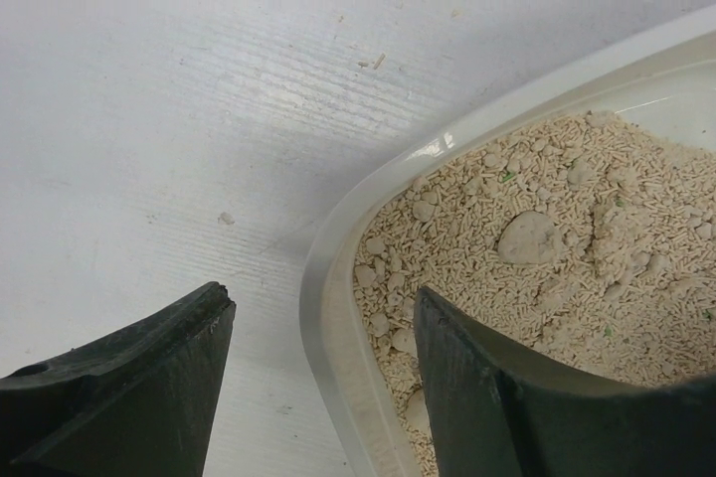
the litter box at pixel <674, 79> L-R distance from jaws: right by 17.3 cm
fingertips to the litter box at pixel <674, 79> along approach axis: 11.8 cm
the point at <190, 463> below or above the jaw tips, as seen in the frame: below
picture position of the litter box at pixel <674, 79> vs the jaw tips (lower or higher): higher
